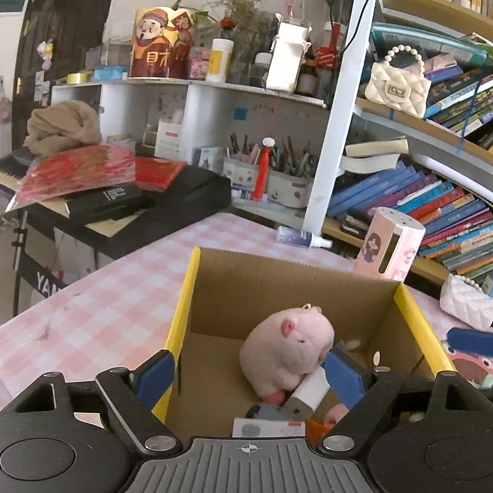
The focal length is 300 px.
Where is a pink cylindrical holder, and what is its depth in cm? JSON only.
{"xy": [391, 223], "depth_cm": 37.5}
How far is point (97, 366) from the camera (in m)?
0.285
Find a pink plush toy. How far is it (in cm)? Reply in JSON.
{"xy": [289, 344], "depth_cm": 25.4}
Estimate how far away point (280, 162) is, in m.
0.780
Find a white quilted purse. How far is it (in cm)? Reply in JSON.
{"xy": [399, 88], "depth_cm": 43.1}
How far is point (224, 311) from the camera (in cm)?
33.8
